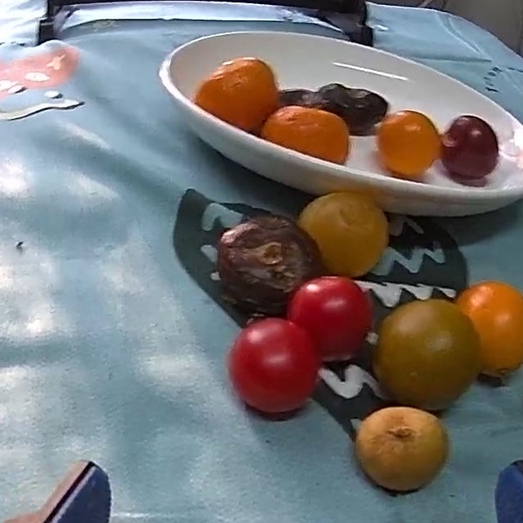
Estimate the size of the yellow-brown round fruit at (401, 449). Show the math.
Physical size ≈ 2.8 cm
Endpoints: (355, 449), (448, 449)
Size in pixels = 448 - 355 = 93 px
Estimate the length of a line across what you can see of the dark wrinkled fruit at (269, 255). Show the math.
Physical size ≈ 4.2 cm
Endpoints: (229, 299), (299, 225)
Size in pixels = √((299 - 229)² + (299 - 225)²) = 102 px
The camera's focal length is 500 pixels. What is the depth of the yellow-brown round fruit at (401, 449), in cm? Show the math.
Depth = focal length · physical size / size in pixels = 500 · 2.8 / 93 = 15.1 cm
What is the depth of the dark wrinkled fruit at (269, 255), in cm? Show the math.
Depth = focal length · physical size / size in pixels = 500 · 4.2 / 102 = 20.6 cm
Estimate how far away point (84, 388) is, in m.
0.159
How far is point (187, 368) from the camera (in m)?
0.173
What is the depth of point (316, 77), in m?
0.367
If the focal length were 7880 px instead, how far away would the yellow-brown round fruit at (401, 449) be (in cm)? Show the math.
Depth = focal length · physical size / size in pixels = 7880 · 2.8 / 93 = 237.2 cm
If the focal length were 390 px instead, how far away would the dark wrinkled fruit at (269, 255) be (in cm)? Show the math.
Depth = focal length · physical size / size in pixels = 390 · 4.2 / 102 = 16.1 cm
